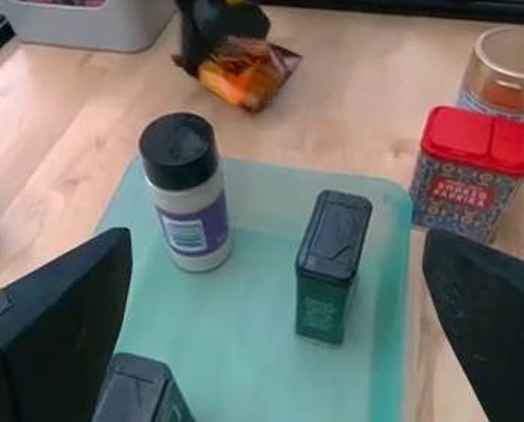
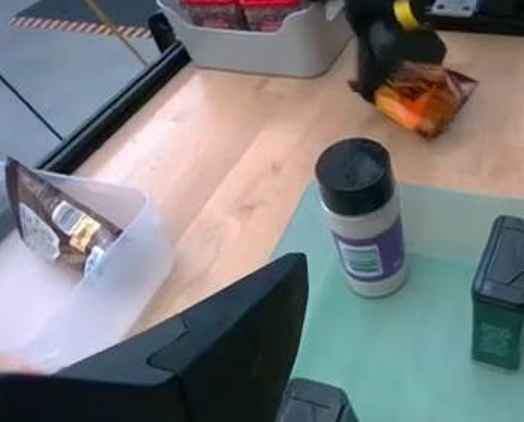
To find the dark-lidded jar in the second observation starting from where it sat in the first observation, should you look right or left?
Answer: right
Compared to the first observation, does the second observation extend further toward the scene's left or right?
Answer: left
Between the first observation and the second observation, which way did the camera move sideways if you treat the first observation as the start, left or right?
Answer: left
